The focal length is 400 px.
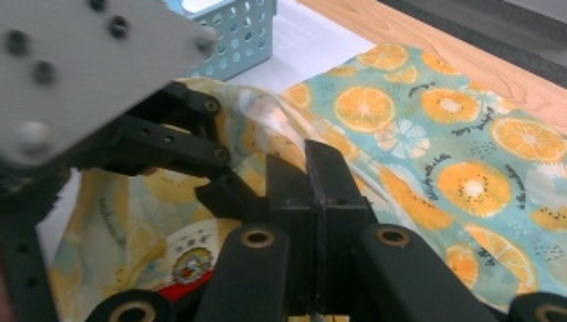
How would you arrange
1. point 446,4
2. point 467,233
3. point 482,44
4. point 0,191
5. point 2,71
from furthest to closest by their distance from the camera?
point 446,4, point 482,44, point 467,233, point 0,191, point 2,71

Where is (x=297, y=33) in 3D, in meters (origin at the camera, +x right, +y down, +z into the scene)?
(0.014, -0.138, 0.425)

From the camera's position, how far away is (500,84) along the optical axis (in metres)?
0.396

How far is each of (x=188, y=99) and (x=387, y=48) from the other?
27.7cm

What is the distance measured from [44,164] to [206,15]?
25.7cm

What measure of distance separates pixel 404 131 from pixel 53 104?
281 mm

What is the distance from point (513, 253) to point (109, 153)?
24.2cm

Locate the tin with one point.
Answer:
(193, 266)

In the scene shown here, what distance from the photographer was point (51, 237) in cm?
27.2

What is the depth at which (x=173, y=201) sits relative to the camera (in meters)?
0.189

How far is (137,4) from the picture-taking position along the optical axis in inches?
3.69

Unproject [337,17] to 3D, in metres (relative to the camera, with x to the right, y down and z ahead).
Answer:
(0.065, -0.176, 0.482)

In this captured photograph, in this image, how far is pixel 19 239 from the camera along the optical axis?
11.1 cm

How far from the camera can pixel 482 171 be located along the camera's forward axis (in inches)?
11.47

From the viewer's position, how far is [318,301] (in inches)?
3.23

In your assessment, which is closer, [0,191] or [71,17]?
[71,17]

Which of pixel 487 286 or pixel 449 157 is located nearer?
pixel 487 286

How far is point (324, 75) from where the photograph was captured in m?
0.365
